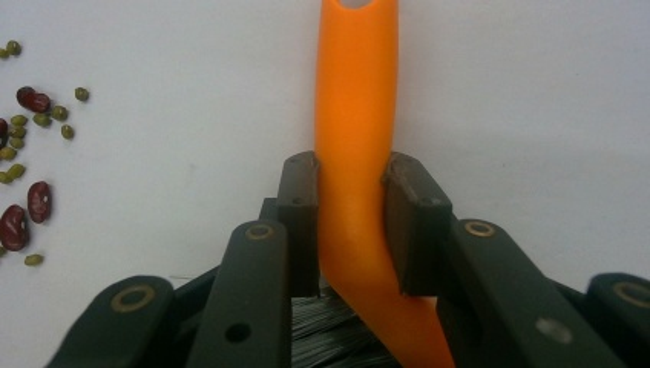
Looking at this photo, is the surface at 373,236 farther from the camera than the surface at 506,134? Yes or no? No.
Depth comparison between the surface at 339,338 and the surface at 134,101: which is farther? The surface at 134,101.
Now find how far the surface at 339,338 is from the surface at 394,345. 0.6 inches.
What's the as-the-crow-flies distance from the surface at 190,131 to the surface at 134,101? 1.1 inches.
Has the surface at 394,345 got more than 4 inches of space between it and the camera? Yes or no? No.
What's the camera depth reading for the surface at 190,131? 4.8 inches.
